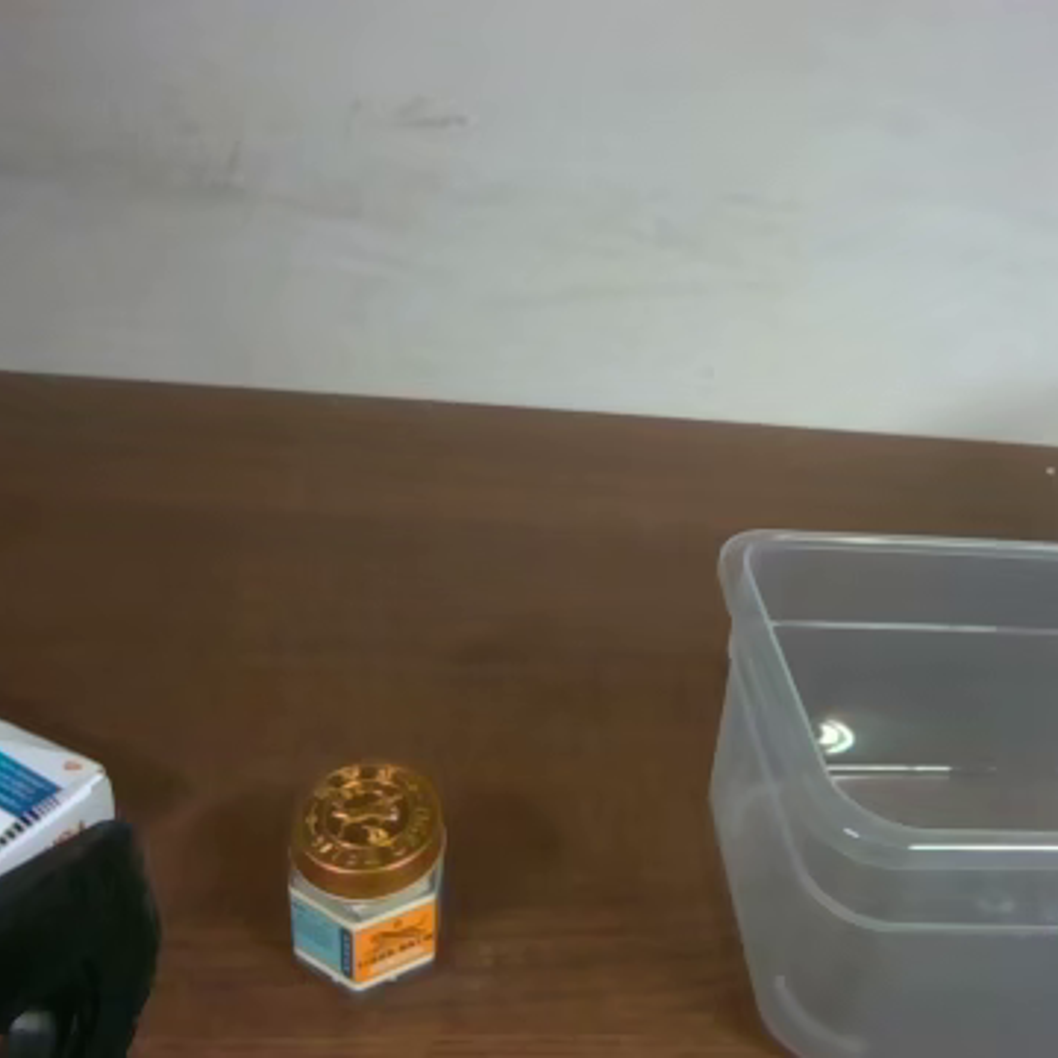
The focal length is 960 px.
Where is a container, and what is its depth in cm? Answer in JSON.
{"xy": [988, 689], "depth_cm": 34.9}
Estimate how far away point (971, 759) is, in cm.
36.4
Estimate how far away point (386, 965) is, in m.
0.259
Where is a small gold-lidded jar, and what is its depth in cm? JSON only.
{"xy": [368, 821], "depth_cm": 24.8}
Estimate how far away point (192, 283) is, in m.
0.571
